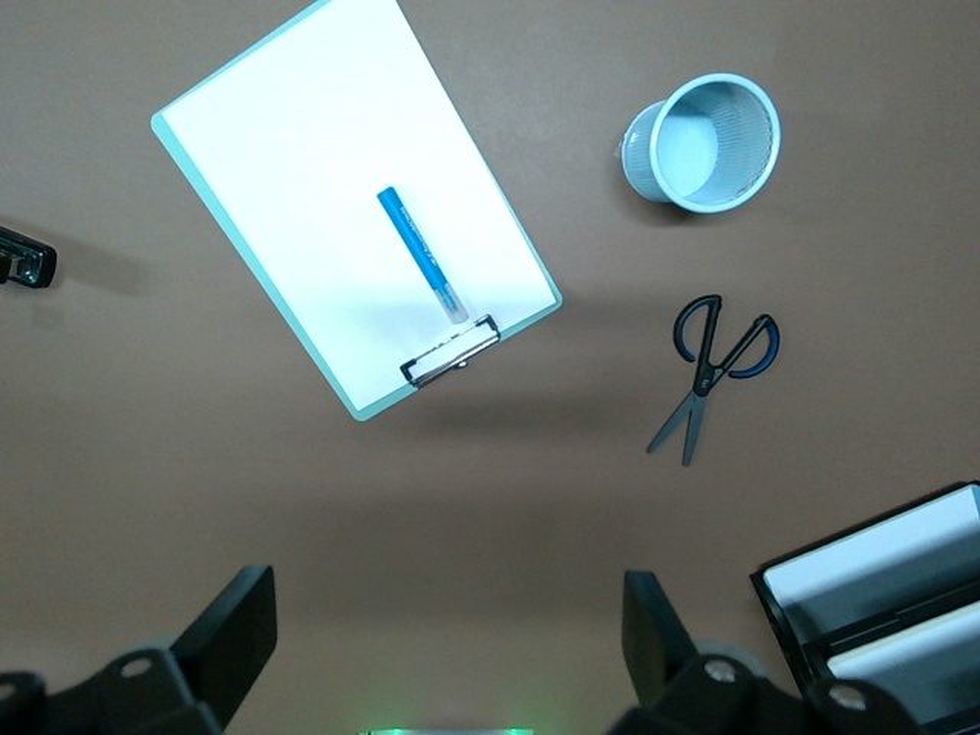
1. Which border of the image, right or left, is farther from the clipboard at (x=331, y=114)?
right
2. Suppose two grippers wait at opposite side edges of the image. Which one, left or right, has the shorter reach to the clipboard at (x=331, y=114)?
left
